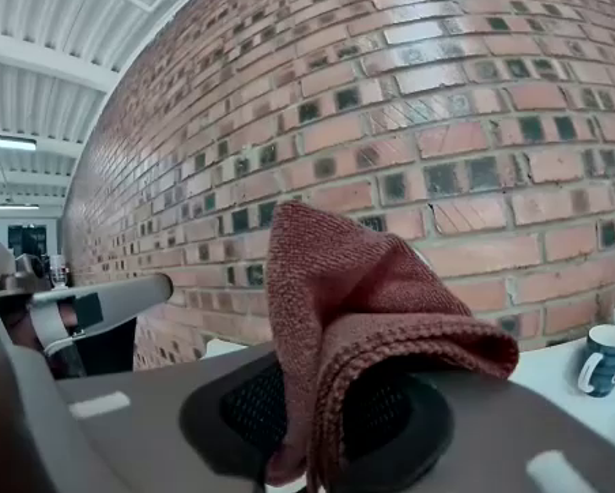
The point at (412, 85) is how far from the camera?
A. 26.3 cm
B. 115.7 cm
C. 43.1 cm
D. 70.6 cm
A.

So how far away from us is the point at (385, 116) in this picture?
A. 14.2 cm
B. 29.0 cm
B.

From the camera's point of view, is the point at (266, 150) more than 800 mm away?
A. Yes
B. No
B.

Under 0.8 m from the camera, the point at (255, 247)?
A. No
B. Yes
B.

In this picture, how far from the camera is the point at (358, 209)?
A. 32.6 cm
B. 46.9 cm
A.

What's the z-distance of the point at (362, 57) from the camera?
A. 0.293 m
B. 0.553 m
A.

